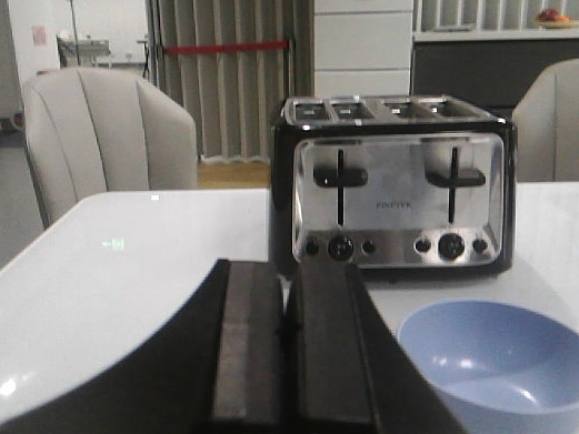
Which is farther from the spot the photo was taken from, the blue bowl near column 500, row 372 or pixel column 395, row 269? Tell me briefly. Pixel column 395, row 269 is the more distant one.
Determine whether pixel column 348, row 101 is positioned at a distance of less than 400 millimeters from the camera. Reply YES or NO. NO
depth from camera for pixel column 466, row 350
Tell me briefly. Maybe 446 millimeters.
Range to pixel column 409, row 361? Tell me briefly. Roughly 87 millimeters from the viewpoint.
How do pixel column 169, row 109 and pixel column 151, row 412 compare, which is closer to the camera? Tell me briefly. That's pixel column 151, row 412.
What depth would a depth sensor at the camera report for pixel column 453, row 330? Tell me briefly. Approximately 447 millimeters.
